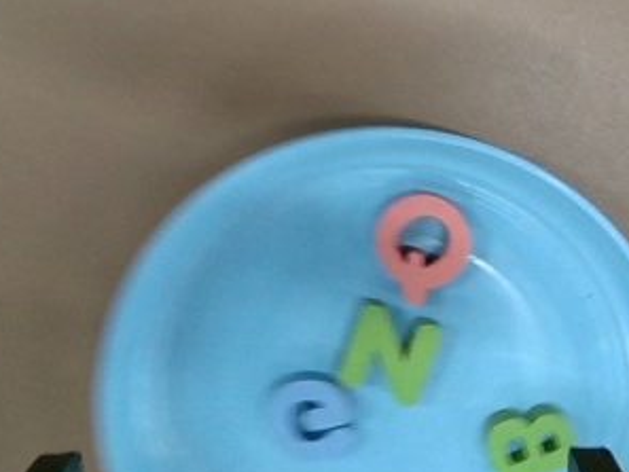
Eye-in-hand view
Give the depth of point (140,360) relative to the camera.
(A) 294 millimetres
(B) 166 millimetres
(C) 519 millimetres
(D) 918 millimetres
A

So how far away from us is point (113,155) in this picture?
(A) 297 millimetres
(B) 138 millimetres
(C) 65 millimetres
A

Along the viewing direction, how far away is point (286,462)?
(A) 636 millimetres
(B) 306 millimetres
(C) 148 millimetres
B

What's the distance from my viewpoint to point (435,92)?
(A) 172 millimetres
(B) 66 millimetres
(C) 278 millimetres
(D) 107 millimetres
C

Range to point (619,297)?
(A) 193 millimetres
(B) 273 millimetres
B

Checking: how far is point (477,28) from my camera right now?
(A) 272 millimetres
(B) 161 millimetres
A

How far does point (572,269) lie from the point of view of this shot?
(A) 954 millimetres
(B) 1775 millimetres
(C) 275 millimetres
(D) 512 millimetres
C

